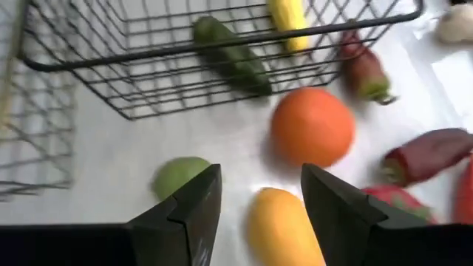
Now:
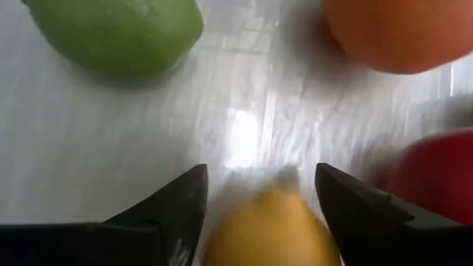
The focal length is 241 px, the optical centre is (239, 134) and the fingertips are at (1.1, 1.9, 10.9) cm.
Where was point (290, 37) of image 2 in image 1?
[256, 153]
